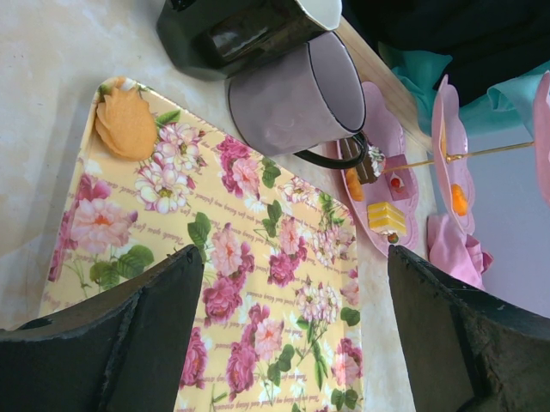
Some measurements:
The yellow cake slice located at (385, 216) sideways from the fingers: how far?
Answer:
Right by 11.4 centimetres.
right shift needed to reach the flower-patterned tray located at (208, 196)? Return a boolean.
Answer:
False
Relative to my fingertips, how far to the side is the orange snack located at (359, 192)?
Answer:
Right by 7.8 centimetres.
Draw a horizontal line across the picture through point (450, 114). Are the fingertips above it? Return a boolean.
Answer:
False.
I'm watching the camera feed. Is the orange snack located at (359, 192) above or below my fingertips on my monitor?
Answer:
Above.
